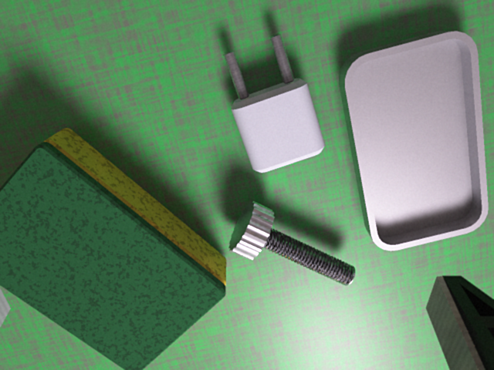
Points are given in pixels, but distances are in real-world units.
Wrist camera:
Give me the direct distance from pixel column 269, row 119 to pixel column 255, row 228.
0.045 m
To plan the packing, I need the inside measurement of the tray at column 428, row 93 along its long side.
0.083 m
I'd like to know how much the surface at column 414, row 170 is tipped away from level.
0°
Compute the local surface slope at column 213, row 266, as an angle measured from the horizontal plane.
89°
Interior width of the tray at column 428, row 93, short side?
0.047 m
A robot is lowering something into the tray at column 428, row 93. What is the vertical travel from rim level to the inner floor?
0.008 m
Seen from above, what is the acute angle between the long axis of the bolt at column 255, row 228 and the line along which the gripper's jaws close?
29°
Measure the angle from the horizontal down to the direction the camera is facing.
69°
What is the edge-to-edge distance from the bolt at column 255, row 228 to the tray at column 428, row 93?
0.014 m
